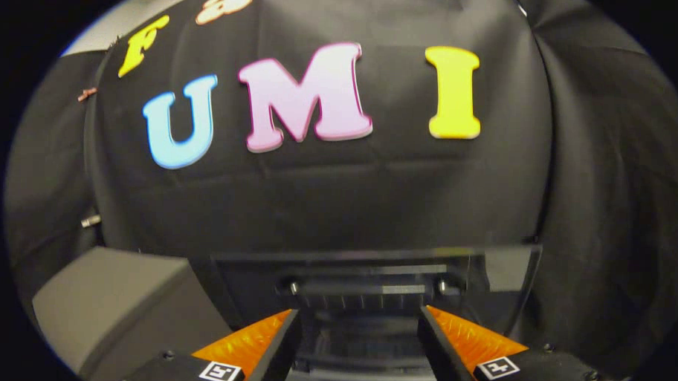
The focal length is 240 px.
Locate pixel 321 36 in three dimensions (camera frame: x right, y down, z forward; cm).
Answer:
(-6.3, -52.2, 57.2)

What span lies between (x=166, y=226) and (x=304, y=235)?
536mm

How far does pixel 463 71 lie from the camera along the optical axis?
0.568 metres

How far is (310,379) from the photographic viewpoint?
243mm

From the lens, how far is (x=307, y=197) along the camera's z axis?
2.262 feet

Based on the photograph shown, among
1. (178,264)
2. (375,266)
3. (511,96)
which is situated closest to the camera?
(375,266)

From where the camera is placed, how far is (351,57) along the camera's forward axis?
58.4 cm

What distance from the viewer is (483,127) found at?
1.979 feet

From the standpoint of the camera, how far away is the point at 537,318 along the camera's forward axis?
0.534 m

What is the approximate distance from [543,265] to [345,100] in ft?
2.907

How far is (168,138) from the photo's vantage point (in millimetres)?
653

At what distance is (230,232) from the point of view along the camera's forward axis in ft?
2.383

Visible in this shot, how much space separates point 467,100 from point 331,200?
520 millimetres

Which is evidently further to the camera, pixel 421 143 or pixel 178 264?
pixel 421 143

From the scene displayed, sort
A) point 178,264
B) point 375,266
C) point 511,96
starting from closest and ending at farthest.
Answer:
point 375,266, point 178,264, point 511,96

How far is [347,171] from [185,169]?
20.63 inches

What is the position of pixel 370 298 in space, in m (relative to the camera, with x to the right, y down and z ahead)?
(0.028, 0.114, 0.203)

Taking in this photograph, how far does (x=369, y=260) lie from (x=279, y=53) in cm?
69.7

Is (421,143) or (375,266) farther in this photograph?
(421,143)

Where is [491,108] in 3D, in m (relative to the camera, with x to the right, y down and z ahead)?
(0.444, -0.298, 0.588)

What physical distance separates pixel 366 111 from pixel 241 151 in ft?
1.223

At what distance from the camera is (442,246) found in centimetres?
68.1

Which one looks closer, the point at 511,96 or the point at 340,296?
the point at 340,296
